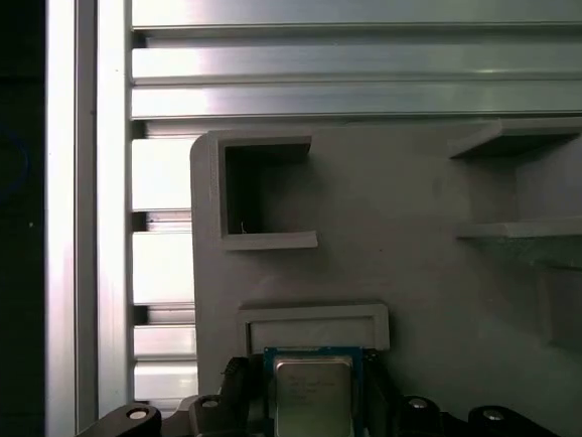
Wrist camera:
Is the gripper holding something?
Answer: Yes, it is holding a chip with a metal top between its fingers.
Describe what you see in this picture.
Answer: A black gripper holds a computer processor above a grey fixture with raised walls and a rectangular frame, which sits on a silvery grooved metal surface.
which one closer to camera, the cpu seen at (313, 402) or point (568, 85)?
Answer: The cpu seen at (313, 402) and point (568, 85) differ in depth, and the closer of them is the cpu seen at (313, 402).
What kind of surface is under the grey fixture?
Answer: The grey fixture rests on a shiny, ridged metal surface.
